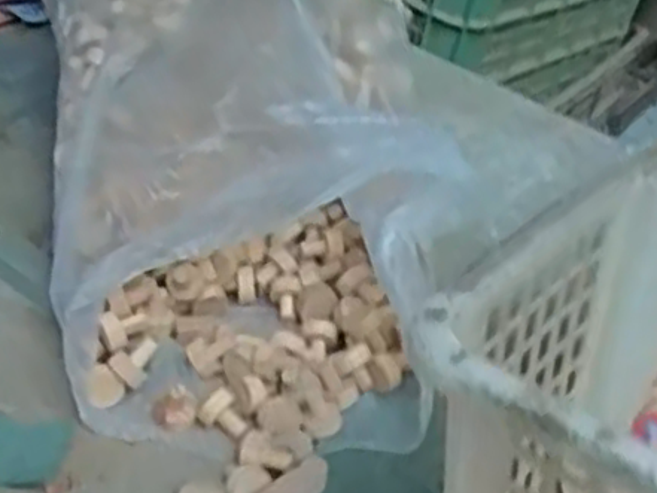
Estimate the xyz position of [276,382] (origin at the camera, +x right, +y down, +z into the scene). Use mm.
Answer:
(-25, 66, 471)

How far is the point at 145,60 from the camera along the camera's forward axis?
0.516 meters

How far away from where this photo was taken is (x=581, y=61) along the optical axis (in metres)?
1.566

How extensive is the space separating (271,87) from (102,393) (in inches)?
6.56

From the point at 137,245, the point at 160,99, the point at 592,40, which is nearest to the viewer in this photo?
the point at 137,245

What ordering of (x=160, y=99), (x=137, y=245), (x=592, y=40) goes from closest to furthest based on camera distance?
(x=137, y=245)
(x=160, y=99)
(x=592, y=40)

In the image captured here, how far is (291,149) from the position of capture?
0.471 metres

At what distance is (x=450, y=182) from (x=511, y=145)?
0.865 feet

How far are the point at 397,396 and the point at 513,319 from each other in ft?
0.517

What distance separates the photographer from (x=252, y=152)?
1.553 feet

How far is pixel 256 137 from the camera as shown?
47.1 centimetres

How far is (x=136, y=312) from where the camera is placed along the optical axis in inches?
18.96

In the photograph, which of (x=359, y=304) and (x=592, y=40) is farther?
(x=592, y=40)

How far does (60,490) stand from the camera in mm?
425

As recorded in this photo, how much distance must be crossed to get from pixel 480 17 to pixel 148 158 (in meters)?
0.833

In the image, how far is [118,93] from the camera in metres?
0.506

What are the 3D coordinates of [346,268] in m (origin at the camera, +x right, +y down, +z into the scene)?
(0.009, 0.012, 0.527)

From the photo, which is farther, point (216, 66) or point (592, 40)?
point (592, 40)

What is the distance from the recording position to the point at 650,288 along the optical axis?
1.400 feet

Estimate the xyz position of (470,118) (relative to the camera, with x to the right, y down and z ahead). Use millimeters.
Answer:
(100, -90, 712)

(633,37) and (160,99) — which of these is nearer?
(160,99)

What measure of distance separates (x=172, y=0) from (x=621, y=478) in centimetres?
37.5

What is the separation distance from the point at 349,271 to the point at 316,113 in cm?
9.3
